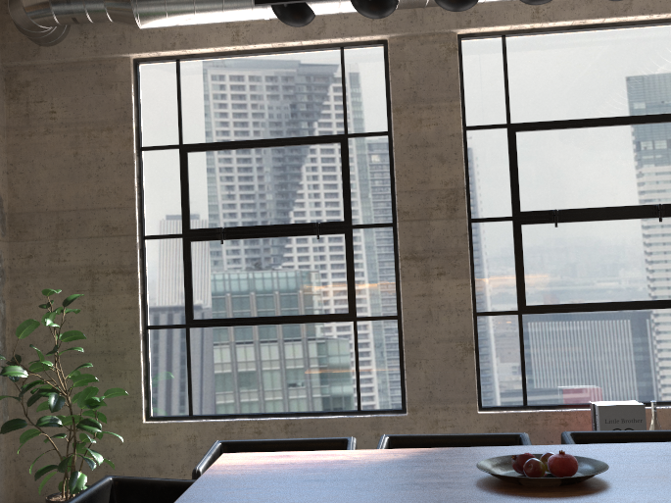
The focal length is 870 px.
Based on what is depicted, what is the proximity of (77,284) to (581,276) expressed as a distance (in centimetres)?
340

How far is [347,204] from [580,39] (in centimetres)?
190

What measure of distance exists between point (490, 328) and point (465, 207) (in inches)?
32.4

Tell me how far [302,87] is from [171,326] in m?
1.88

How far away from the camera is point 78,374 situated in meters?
5.57

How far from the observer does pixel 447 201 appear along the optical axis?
230 inches

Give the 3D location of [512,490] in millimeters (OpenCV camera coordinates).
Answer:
(574, 776, 2860)

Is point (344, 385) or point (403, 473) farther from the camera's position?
point (344, 385)

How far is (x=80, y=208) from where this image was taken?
5954mm

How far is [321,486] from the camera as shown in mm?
3007

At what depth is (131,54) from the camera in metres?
5.94

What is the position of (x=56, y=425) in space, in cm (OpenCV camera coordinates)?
(-173, 108, 530)

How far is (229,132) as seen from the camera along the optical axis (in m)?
6.00

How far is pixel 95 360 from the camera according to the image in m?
5.89

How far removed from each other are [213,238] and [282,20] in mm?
2786

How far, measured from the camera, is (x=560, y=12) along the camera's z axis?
5801mm

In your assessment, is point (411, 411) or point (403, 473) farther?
point (411, 411)

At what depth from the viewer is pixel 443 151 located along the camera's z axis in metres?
5.85

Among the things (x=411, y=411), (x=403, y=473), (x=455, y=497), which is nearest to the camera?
(x=455, y=497)

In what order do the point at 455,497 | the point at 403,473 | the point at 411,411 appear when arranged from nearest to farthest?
the point at 455,497
the point at 403,473
the point at 411,411

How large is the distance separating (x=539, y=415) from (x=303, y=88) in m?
2.69

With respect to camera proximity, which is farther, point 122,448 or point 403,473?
point 122,448

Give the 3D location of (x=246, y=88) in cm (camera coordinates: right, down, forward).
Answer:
(-62, -113, 601)
